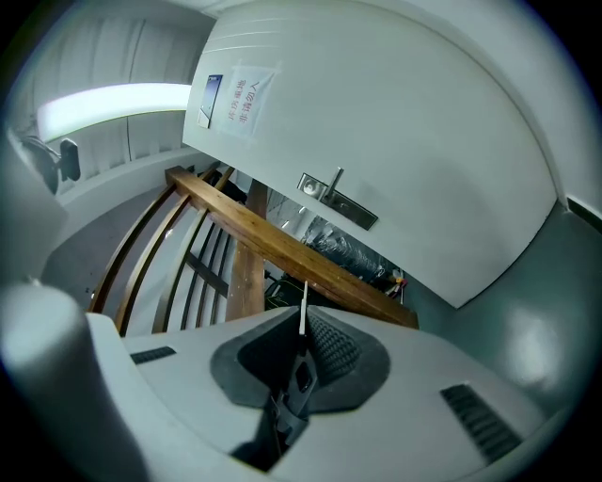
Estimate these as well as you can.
Please compare point (305, 255) and point (404, 277) and say which is nearer to the camera.
[A] point (305, 255) [B] point (404, 277)
[A] point (305, 255)
Please compare point (269, 290) and point (333, 187) and say which is nearer to the camera.
[A] point (333, 187) [B] point (269, 290)
[A] point (333, 187)
Please compare point (214, 210) and point (410, 125) and say which is nearer to the camera.
[A] point (214, 210) [B] point (410, 125)
[B] point (410, 125)
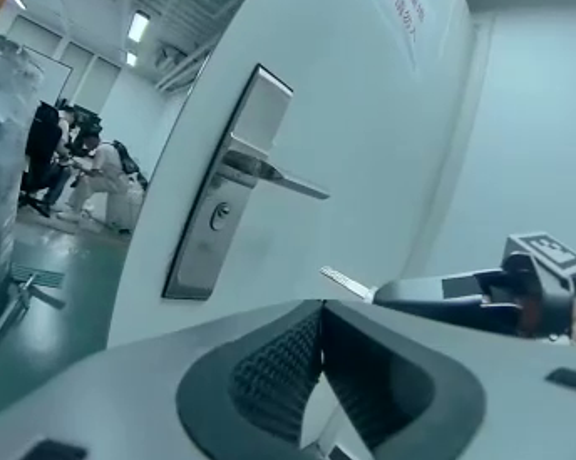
Please compare point (178, 256) and point (312, 283) and say which is nearer to the camera.
[A] point (312, 283) [B] point (178, 256)
[B] point (178, 256)
Please compare point (173, 59) and point (250, 231) and say which is nearer to the camera.
[A] point (173, 59) [B] point (250, 231)
[B] point (250, 231)
Please compare point (427, 84) and point (454, 99) and say which is nearer to the camera.
[A] point (454, 99) [B] point (427, 84)
[B] point (427, 84)
